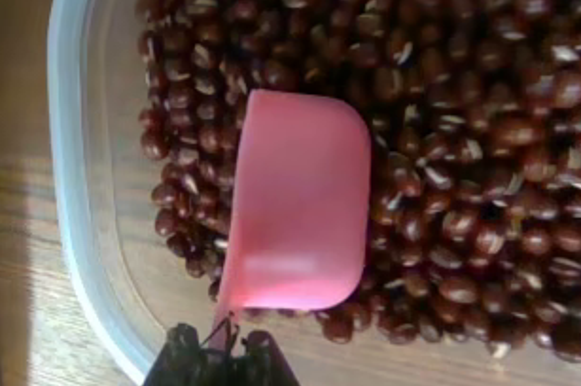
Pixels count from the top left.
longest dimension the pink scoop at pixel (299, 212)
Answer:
about 0.042 m
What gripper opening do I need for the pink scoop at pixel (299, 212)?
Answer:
about 0.027 m
